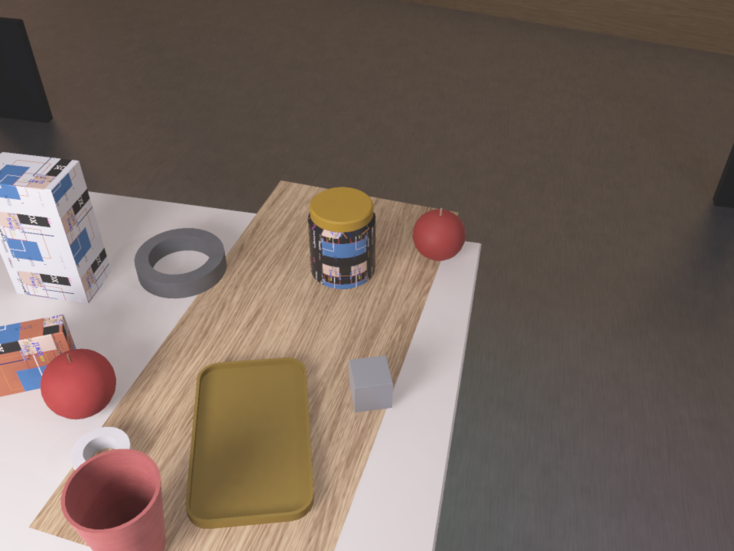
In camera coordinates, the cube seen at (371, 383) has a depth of 724 millimeters.
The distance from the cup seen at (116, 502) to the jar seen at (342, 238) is 364 millimeters.
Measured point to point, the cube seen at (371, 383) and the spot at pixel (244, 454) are 141 millimeters apart.
